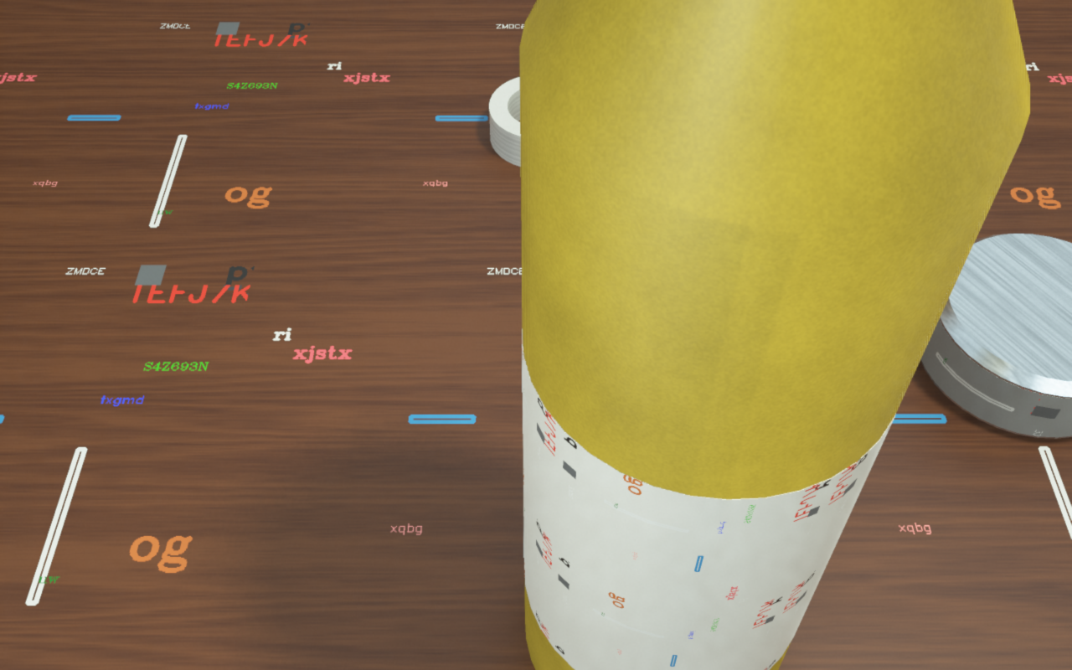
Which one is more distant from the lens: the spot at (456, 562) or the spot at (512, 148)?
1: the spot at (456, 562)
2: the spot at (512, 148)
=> 2
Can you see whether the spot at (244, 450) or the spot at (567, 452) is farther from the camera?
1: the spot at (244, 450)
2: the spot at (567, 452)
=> 1
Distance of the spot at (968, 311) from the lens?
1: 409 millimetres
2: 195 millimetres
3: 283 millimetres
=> 1
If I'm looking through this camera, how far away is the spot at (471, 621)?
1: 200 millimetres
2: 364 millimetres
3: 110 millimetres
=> 2
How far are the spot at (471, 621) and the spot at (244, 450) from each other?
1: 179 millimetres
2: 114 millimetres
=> 2
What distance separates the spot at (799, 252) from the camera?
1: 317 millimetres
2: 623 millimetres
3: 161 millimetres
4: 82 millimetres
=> 3
